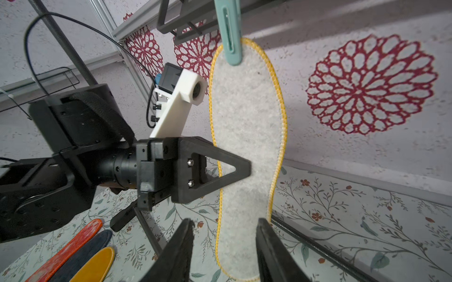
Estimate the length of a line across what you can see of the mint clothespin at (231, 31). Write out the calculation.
Real span ≈ 1.5 cm
Endpoints: (220, 33), (240, 31)
Apparent span = √((240 − 220)² + (33 − 31)²) = 20 px
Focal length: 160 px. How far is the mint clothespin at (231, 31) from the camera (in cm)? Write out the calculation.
Depth = focal length × real span ÷ apparent span = 160 × 1.5 ÷ 20 = 12.0 cm
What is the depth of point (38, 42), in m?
0.48
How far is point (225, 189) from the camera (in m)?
0.17
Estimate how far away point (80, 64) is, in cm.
31.3
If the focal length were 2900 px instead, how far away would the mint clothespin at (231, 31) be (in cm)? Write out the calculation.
Depth = focal length × real span ÷ apparent span = 2900 × 1.5 ÷ 20 = 217.5 cm
